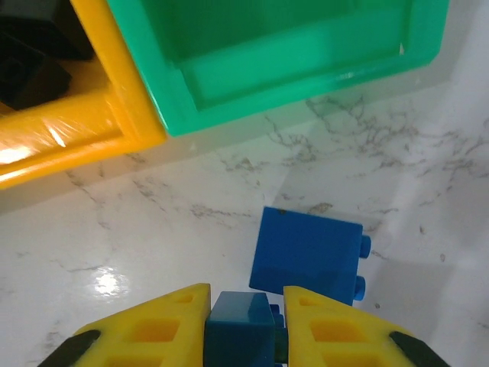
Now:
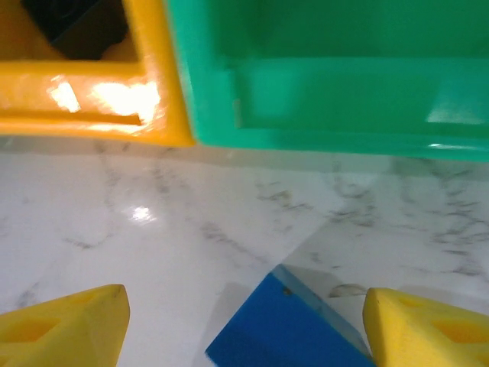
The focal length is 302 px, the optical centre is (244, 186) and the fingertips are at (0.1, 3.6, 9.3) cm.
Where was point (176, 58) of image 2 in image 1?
[138, 69]
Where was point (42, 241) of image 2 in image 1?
[50, 282]
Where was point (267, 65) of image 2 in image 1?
[204, 58]
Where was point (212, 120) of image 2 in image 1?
[176, 111]
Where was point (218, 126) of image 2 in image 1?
[182, 115]
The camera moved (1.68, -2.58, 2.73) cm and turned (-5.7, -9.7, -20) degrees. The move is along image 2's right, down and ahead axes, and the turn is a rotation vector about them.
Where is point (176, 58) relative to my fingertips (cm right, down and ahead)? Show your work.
In image 1: (138, 69)
Lens distortion: small
Without the rotation = (138, 69) rotated by (5.7, 9.7, 20) degrees = (240, 17)
Shift in x = 240 − 176 = 64 px
Pixels from centre = 240 − 244 = -4 px
Depth = (focal length × move right − pixels from centre × move ahead) / shift = (302 × 1.68 − (-4) × 2.73) / 64 = (507.36 − (-10.92)) / 64 = 518.28 / 64 = 8.1 cm
Right of the camera = (x − centre x) × depth / focal length = (176 − 244) × 8.1 / 302 = -1.8 cm
Down from the camera = (y − centre y) × depth / focal length = (58 − 186) × 8.1 / 302 = -3.4 cm
Offset = (right, down, depth) − fingertips = (-1.8, -3.4, 8.1) − (0.1, 3.6, 9.3) = (-1.9, -7.0, -1.2) cm
If I closed now, would that point be between the fingertips? no
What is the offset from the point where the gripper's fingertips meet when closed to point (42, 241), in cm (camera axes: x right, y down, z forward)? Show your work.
In image 1: (50, 282)
Lens distortion: small
Without the rotation = (50, 282) rotated by (5.7, 9.7, 20) degrees = (104, 188)
Shift in x = 104 − 42 = 62 px
Pixels from centre = 104 − 244 = -140 px
Depth = (focal length × move right − pixels from centre × move ahead) / shift = (302 × 1.68 − (-140) × 2.73) / 62 = (507.36 − (-382.2)) / 62 = 889.56 / 62 = 14.3 cm
Right of the camera ≈ -9.7 cm
Down from the camera ≈ 2.7 cm
Offset = (right, down, depth) − fingertips = (-9.7, 2.7, 14.3) − (0.1, 3.6, 9.3) = (-9.8, -0.9, 5.0) cm
If I closed now, would that point be between the fingertips? no
